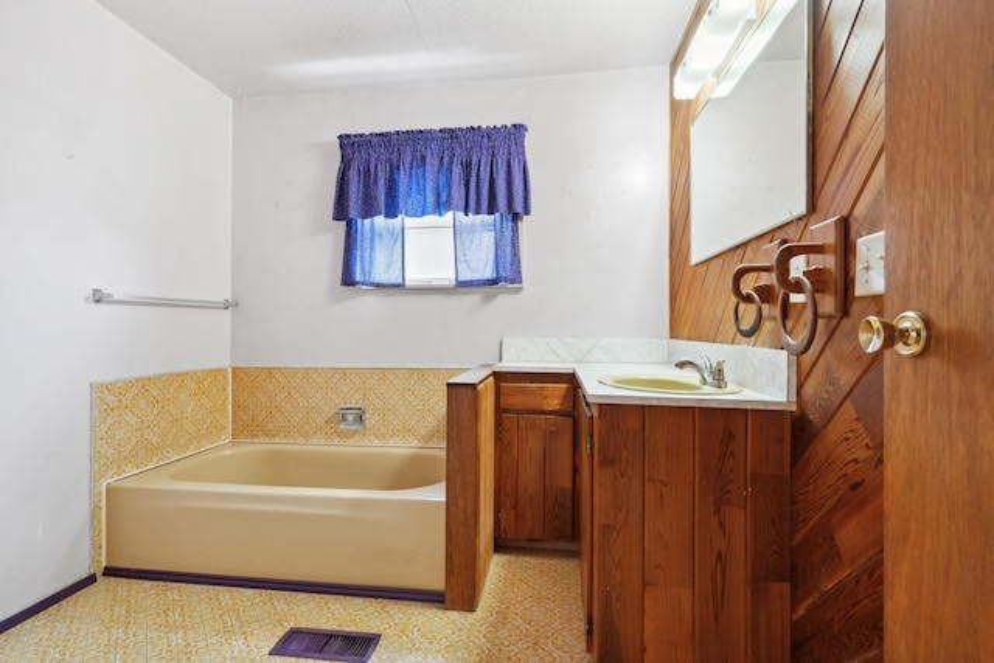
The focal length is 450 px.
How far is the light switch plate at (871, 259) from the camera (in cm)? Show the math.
Edges: (869, 234), (869, 296)
Actual size ≈ 12.5 cm
Size in the image = 296 - 234 = 62 px
Depth = focal length * actual size / size in the image = 450 * 12.5 / 62 = 90.7 cm
